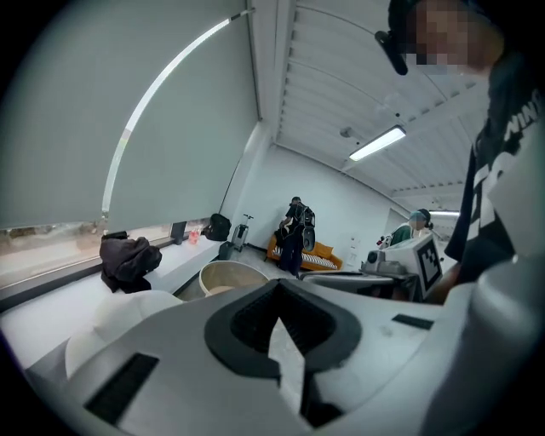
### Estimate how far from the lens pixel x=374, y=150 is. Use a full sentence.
The scene depth at pixel x=374, y=150 is 1.58 meters.

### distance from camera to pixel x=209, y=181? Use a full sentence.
Seen from the camera, pixel x=209, y=181 lies at a depth of 1.36 meters.

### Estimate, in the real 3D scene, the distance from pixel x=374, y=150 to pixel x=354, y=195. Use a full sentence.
The estimated distance from pixel x=354, y=195 to pixel x=374, y=150 is 1.73 meters.

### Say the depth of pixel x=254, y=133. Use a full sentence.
Pixel x=254, y=133 has a depth from the camera of 2.05 meters.

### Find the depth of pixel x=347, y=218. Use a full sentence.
From where the picture was taken, pixel x=347, y=218 is about 3.15 meters away.

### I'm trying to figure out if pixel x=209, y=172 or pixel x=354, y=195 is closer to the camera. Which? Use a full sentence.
Of pixel x=209, y=172 and pixel x=354, y=195, the lower depth value goes to pixel x=209, y=172.

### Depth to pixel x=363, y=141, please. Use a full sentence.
Looking through the camera, pixel x=363, y=141 is about 1.93 meters away.

